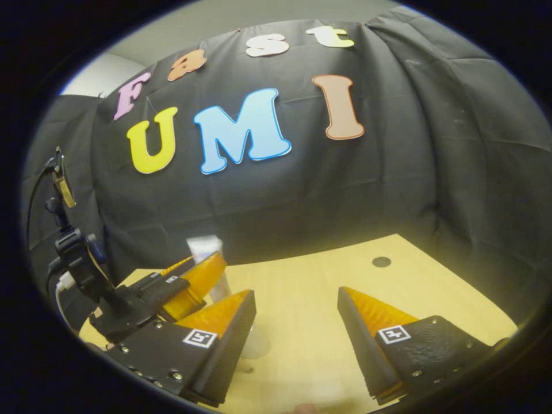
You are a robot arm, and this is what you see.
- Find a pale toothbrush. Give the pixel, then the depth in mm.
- Pale toothbrush not visible.
- Give the pixel coordinates of the cup.
- (256,344)
- When you look at this photo, can you tell me which of the two, the spot at pixel (260,99) or the wooden desktop seen at (306,322), is positioned farther away from the camera that took it?
- The spot at pixel (260,99).
